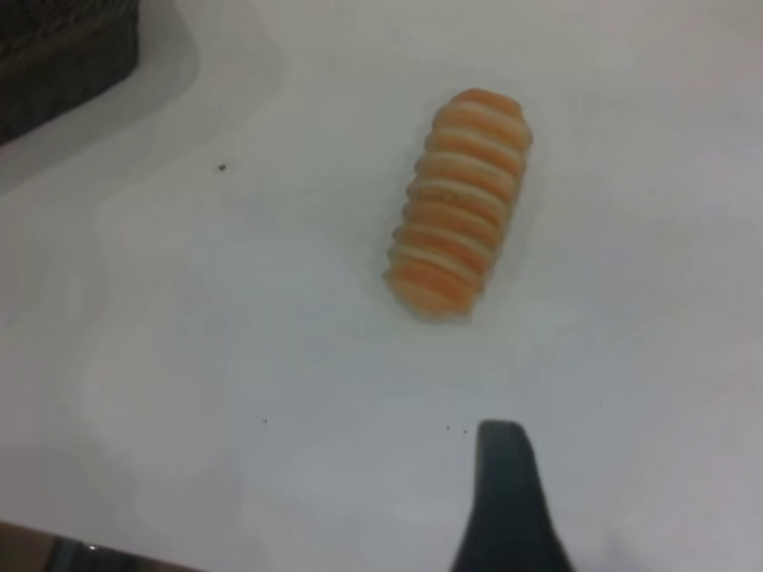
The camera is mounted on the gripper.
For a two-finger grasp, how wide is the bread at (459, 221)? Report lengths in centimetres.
Somewhere near 6.3 cm.
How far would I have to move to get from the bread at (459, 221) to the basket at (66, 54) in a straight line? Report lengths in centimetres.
About 27.4 cm apart.
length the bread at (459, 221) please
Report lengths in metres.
Maybe 0.146 m.
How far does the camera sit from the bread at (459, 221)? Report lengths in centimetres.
41.2 cm, roughly.
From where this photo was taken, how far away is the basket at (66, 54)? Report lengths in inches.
18.3 in, roughly.
